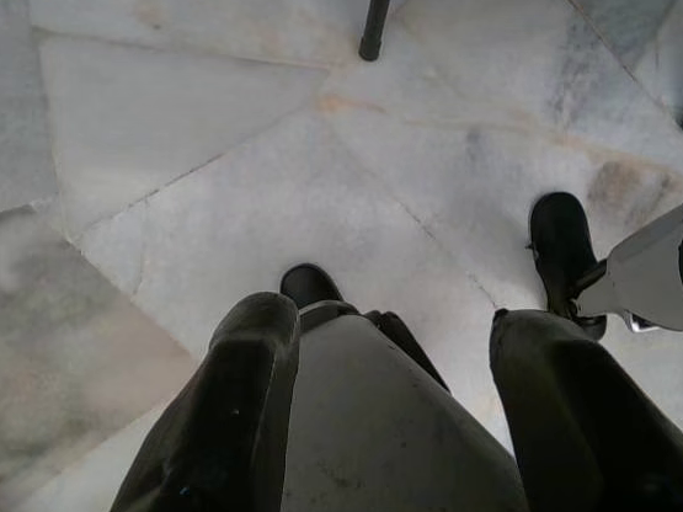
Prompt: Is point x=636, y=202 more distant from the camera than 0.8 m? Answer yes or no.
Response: no

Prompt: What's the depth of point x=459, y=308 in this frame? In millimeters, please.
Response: ~641 mm

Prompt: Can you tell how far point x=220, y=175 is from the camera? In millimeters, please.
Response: ~610 mm

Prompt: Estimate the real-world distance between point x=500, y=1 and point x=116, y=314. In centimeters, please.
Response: ~60.7 cm

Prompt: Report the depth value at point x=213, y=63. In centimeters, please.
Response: ~59.9 cm

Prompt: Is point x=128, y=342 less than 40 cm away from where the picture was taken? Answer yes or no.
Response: no

